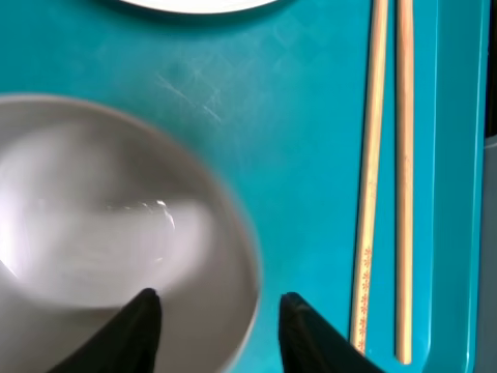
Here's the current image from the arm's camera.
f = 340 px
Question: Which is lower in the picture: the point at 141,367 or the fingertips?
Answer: the point at 141,367

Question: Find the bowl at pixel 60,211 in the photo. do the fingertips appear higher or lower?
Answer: lower

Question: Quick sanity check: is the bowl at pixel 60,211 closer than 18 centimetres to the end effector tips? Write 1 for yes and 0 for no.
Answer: 1

